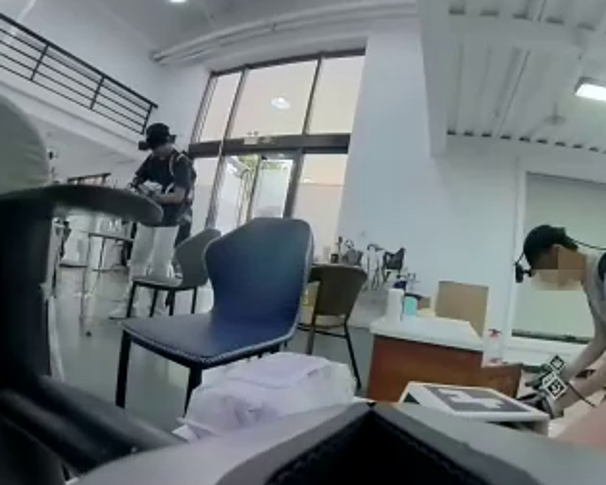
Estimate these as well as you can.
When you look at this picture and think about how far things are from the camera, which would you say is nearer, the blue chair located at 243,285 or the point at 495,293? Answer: The blue chair located at 243,285
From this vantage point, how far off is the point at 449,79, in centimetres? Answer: 206.8 cm
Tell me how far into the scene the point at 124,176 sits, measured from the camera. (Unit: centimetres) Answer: 589.8 cm
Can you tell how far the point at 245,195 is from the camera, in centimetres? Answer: 496.7 cm
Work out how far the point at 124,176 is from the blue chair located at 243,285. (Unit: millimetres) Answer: 6231 mm
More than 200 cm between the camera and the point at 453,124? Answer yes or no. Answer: Yes
